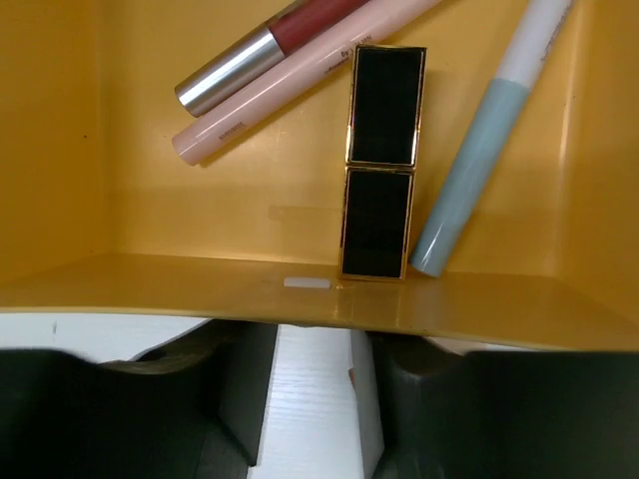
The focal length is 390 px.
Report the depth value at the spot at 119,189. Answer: 15.0 centimeters
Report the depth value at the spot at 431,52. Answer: 13.6 centimeters
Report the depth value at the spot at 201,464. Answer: 7.0 centimeters
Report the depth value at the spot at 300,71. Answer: 13.4 centimeters
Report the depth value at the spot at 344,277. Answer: 13.0 centimeters
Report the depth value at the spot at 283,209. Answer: 14.7 centimeters
